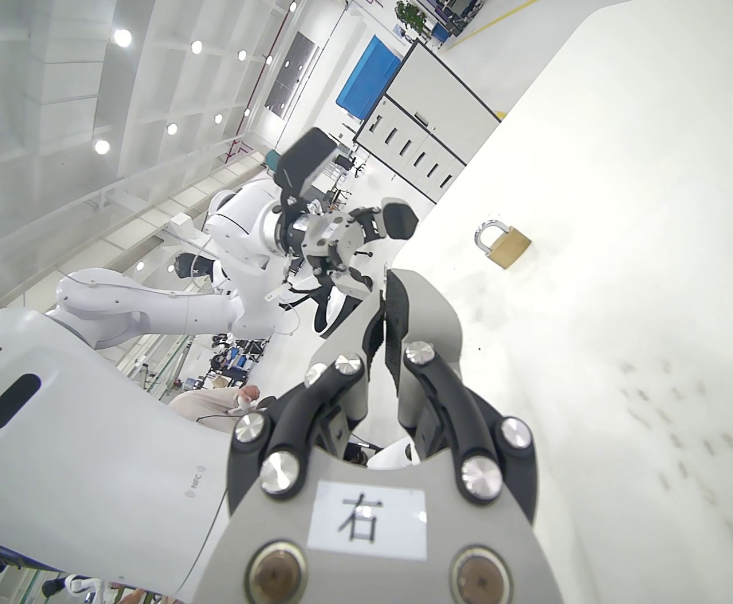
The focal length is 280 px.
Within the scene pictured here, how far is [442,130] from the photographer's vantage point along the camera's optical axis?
206.1 centimetres

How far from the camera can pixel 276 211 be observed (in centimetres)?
34.0

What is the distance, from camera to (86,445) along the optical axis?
274 mm

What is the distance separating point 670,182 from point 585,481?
23.2cm

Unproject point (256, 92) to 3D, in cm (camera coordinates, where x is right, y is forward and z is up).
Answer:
(-226.7, 531.8, 385.9)

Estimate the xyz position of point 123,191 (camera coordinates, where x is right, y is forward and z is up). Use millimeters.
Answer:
(-3625, 3781, 1368)

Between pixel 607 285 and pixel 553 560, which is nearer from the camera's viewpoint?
pixel 553 560

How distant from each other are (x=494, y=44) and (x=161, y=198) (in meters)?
5.588

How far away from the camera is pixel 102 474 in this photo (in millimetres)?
272

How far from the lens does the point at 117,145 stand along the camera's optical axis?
3.295 meters

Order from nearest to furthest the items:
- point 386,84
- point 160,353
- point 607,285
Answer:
point 607,285, point 386,84, point 160,353

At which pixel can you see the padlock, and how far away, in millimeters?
(501, 244), 313 millimeters

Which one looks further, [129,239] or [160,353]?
[160,353]

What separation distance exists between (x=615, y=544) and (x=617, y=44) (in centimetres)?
53.1

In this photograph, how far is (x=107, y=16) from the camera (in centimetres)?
228.5

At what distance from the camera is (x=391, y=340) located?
0.112 m

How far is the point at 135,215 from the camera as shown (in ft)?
13.755

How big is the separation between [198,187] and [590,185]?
20.715 ft
